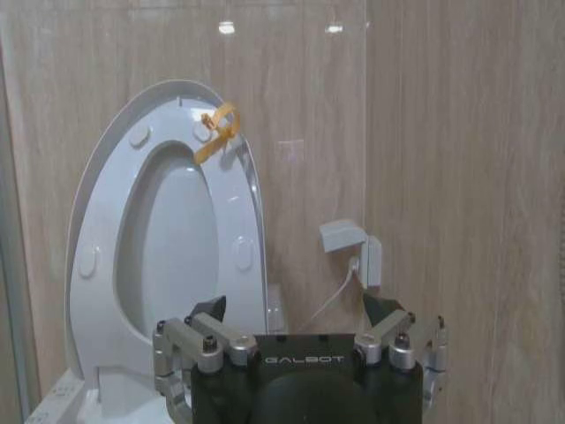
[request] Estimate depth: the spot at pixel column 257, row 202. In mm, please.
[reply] 555 mm.
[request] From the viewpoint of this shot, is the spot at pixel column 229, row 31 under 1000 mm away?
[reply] Yep.
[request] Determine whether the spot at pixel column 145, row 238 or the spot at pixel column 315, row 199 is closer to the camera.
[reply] The spot at pixel column 145, row 238.
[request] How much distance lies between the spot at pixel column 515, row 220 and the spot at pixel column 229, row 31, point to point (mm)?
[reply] 788 mm.
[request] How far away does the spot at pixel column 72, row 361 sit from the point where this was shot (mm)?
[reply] 581 mm.
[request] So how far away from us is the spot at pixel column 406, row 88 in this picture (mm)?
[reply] 608 mm.
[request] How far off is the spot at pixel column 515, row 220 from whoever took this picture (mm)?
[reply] 333 mm.
